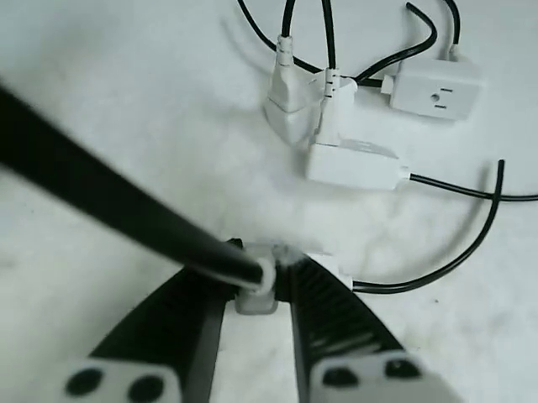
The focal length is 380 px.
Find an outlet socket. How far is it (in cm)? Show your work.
Location: (437, 88)
Endpoints: (393, 82), (477, 94)
Apparent size = √((477 - 393)² + (94 - 82)²) = 85 px
True size ≈ 4.8 cm
Distance = focal length · true size / apparent size = 380 · 4.8 / 85 = 21.5 cm
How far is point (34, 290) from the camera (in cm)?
19.4
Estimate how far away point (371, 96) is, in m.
0.26
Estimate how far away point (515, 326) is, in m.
0.19
